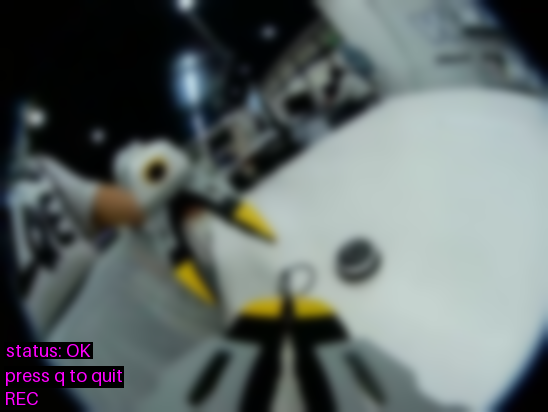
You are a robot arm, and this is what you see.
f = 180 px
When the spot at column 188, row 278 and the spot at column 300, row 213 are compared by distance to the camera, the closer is the spot at column 188, row 278.
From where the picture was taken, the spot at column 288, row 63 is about 3136 millimeters away.
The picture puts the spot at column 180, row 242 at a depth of 163 millimeters.
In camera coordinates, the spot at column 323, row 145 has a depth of 632 millimeters.
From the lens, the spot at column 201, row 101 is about 3193 millimeters away.
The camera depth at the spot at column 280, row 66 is 3319 millimeters.
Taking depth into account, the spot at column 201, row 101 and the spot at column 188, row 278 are 4270 millimeters apart.
